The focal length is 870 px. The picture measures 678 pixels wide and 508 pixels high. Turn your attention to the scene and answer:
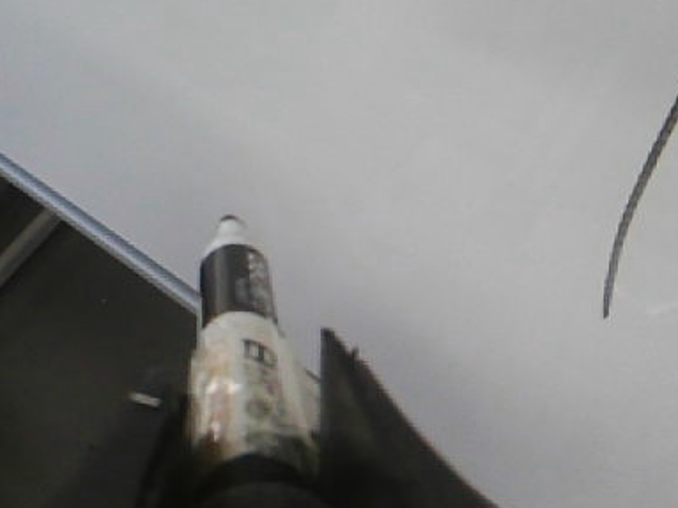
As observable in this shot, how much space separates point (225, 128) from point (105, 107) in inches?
3.65

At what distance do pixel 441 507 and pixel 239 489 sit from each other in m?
0.019

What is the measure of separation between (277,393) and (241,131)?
1.168ft

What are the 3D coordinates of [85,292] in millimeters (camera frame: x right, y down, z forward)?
(-365, 57, 1238)

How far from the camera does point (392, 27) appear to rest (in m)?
0.370

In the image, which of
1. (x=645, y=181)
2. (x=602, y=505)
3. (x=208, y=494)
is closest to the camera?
(x=208, y=494)

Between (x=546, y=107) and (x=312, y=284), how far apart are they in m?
0.172

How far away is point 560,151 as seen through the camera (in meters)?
0.356

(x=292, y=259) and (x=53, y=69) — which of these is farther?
(x=53, y=69)

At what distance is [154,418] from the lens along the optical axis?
0.098 m

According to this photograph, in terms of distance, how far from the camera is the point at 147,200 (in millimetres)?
517

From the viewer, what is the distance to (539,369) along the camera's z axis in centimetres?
41.4

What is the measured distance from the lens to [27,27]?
50.3 cm

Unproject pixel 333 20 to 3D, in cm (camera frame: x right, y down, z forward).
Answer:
(-0.2, -10.4, 38.4)

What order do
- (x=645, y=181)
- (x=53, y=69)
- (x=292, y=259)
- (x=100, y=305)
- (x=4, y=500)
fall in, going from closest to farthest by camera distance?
(x=645, y=181) < (x=292, y=259) < (x=53, y=69) < (x=4, y=500) < (x=100, y=305)

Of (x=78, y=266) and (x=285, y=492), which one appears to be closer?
(x=285, y=492)

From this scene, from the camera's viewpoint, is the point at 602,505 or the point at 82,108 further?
the point at 82,108

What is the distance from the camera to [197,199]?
0.491 meters

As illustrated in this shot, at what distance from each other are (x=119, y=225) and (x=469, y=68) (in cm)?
27.3

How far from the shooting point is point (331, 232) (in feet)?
1.466

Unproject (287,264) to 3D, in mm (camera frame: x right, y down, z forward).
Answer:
(-28, 6, 478)

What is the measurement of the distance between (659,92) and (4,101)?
40.6 centimetres

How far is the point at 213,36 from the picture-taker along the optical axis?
428 millimetres
